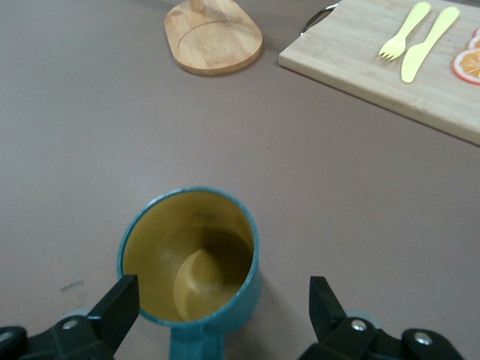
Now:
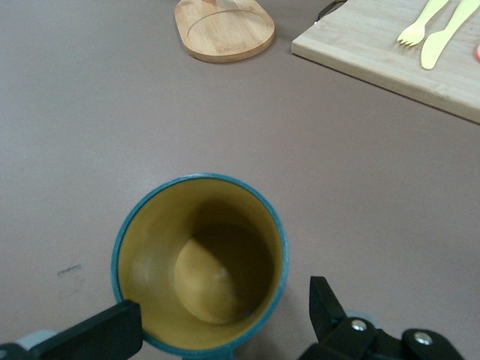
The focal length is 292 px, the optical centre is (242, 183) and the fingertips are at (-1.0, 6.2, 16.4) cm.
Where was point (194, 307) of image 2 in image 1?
[190, 317]
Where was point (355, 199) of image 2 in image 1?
[338, 211]
